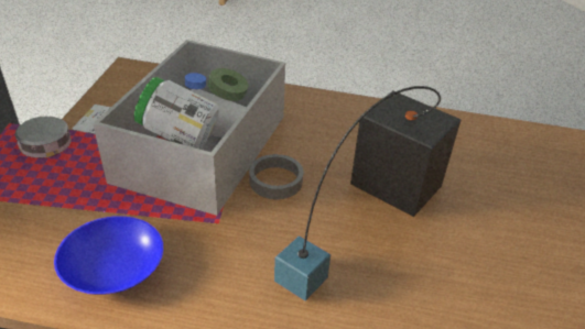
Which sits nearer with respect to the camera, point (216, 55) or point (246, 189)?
point (246, 189)

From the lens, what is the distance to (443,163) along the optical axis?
0.926 meters

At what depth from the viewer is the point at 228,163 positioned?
90.2 centimetres

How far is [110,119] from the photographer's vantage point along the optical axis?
35.97 inches

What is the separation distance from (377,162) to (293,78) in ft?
6.614

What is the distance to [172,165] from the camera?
87.7cm

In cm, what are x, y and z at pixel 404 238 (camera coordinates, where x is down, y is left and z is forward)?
(11.6, -17.7, 88.8)

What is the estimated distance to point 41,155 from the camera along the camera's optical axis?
0.993 m

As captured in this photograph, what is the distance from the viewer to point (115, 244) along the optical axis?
847mm

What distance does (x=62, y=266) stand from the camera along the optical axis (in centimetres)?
78.7

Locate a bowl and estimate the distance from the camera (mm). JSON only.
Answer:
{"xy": [108, 255], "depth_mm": 831}

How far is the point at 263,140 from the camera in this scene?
104.7 centimetres

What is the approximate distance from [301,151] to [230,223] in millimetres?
224

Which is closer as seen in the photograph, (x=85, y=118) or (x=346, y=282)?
(x=346, y=282)

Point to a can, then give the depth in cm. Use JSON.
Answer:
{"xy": [43, 136], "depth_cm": 99.1}

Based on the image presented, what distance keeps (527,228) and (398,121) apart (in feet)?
0.924

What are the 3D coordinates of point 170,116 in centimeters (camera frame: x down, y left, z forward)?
(-7.1, 18.0, 85.5)

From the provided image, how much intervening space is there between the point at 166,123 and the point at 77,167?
229 millimetres

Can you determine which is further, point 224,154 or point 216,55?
point 216,55
